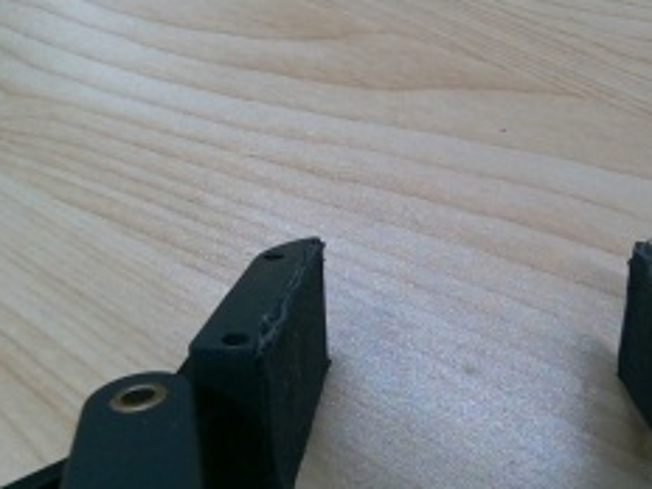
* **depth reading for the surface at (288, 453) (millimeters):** 76
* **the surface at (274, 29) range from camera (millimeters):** 171
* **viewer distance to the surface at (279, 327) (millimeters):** 73
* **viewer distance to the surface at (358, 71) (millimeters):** 157
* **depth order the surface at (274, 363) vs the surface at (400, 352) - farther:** surface at (400, 352)
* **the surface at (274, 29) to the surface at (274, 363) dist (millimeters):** 123
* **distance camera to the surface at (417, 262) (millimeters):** 119
